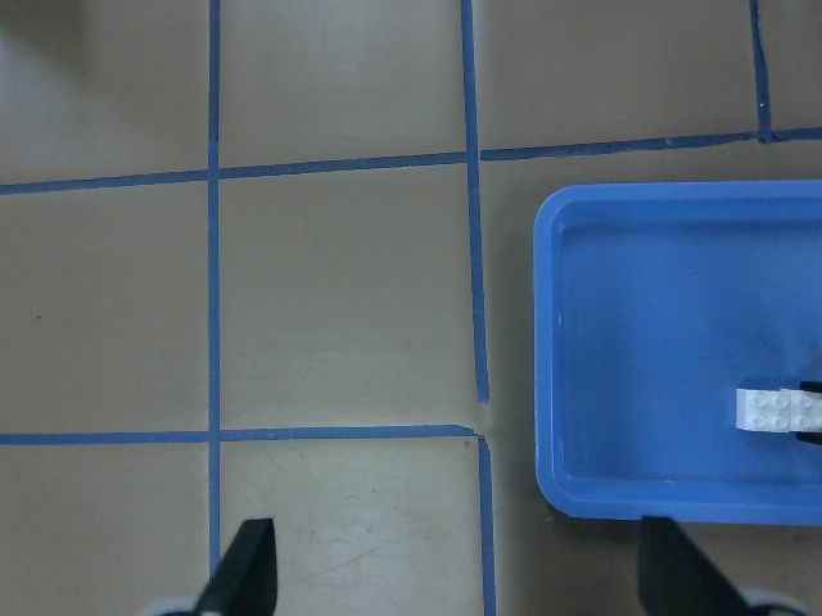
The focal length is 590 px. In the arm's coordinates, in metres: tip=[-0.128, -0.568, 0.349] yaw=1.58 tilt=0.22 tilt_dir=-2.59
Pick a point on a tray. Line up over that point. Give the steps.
Tray: pixel (564, 385)
Going straight down, the gripper lands at: (477, 410)
Gap right in the image: about 0.074 m
Gap up in the image: about 0.021 m
Image right, in the arm's axes = (cos(yaw), sin(yaw)) = (cos(1.58), sin(1.58)) = (-0.009, 1.000)
Image up, in the arm's axes = (-sin(yaw), cos(yaw)) = (-1.000, -0.009)
Move = gap right * image right + gap up * image up = 0.074 * (-0.009, 1.000) + 0.021 * (-1.000, -0.009) = (-0.022, 0.074) m
Target = tip + move = (-0.128, -0.568) + (-0.022, 0.074) = (-0.150, -0.494) m
Distance to move = sqrt((-0.022)^2 + 0.074^2) = 0.077 m
Already lined up (within 0.02 m)? 0.077 >= 0.02, so no
